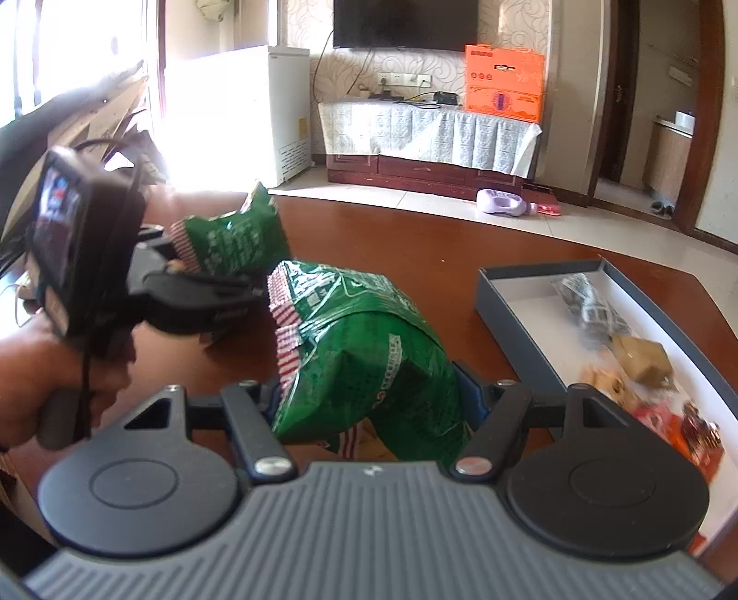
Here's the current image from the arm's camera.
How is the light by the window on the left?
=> Very bright, overexposed
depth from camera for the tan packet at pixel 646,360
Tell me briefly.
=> I'd estimate 204 millimetres.
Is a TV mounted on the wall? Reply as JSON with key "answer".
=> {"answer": "yes"}
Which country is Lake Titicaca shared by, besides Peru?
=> Bolivia
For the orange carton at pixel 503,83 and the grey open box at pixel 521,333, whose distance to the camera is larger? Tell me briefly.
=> It would be the orange carton.
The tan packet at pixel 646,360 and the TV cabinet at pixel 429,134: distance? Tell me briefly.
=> Around 1730 millimetres.
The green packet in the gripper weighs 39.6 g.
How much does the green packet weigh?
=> 39.6 g
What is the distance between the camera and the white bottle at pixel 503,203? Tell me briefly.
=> Looks like 1650 millimetres.
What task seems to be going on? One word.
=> Sorting
